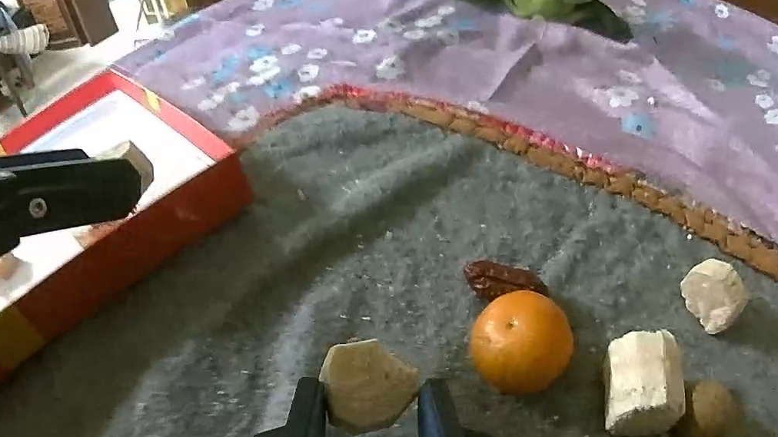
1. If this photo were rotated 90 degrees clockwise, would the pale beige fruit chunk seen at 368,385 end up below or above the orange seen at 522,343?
above
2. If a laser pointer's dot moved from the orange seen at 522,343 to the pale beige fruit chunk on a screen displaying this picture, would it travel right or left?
left
